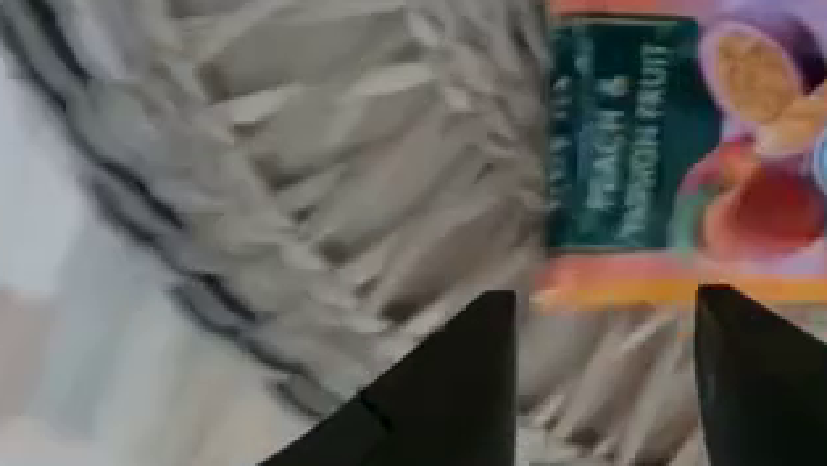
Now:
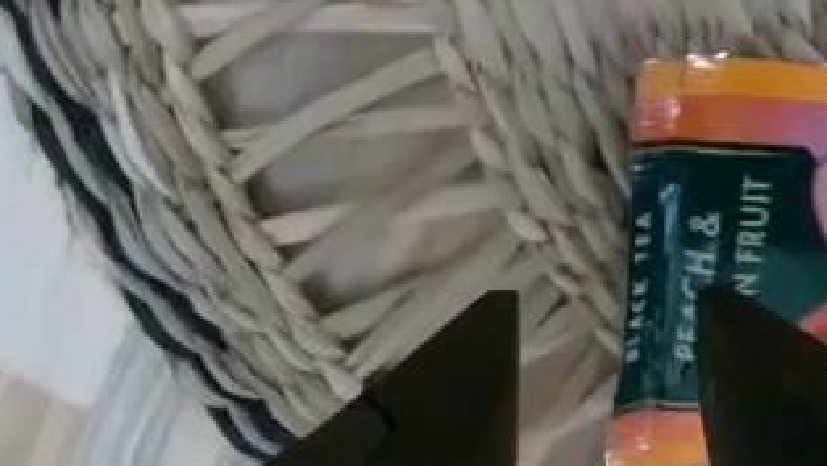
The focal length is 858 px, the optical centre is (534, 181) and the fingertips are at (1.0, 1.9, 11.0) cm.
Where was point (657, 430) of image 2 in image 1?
[578, 274]
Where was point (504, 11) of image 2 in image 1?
out of view
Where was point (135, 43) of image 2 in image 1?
out of view
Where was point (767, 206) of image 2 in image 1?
[664, 68]
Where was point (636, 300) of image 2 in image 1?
[557, 155]
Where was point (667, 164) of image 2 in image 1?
[581, 34]
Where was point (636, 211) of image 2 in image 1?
[555, 77]
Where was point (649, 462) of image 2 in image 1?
[570, 304]
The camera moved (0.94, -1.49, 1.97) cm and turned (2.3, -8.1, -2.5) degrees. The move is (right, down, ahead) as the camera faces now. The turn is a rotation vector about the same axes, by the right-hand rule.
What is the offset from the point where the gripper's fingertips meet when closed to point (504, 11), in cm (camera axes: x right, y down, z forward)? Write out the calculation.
Same point in image 1: out of view, so can't triangulate
Estimated depth ≈ 11.3 cm
Right of the camera = (x − centre x) × depth / focal length = (504 − 534) × 11.3 / 858 = -0.4 cm
Down from the camera = (y − centre y) × depth / focal length = (11 − 181) × 11.3 / 858 = -2.2 cm
Offset = (right, down, depth) − fingertips = (-0.4, -2.2, 11.3) − (1.0, 1.9, 11.0) = (-1.4, -4.1, 0.3) cm
Between the fingers? no
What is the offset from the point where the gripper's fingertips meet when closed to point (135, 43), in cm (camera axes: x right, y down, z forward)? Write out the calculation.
Same point in image 1: out of view, so can't triangulate
Estimated depth ≈ 11.9 cm
Right of the camera = (x − centre x) × depth / focal length = (135 − 534) × 11.9 / 858 = -5.5 cm
Down from the camera = (y − centre y) × depth / focal length = (43 − 181) × 11.9 / 858 = -1.9 cm
Offset = (right, down, depth) − fingertips = (-5.5, -1.9, 11.9) − (1.0, 1.9, 11.0) = (-6.5, -3.8, 0.9) cm
Between the fingers? no
